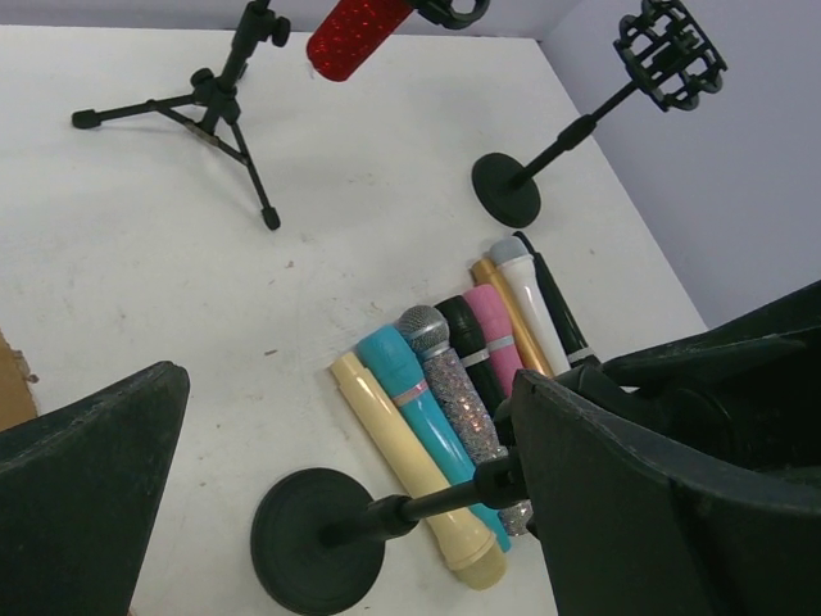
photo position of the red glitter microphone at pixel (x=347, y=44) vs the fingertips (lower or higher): higher
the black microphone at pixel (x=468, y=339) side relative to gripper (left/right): right
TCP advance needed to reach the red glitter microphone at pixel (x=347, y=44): 0.299 m
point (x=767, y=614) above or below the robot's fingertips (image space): below
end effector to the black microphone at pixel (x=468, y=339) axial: 0.256 m
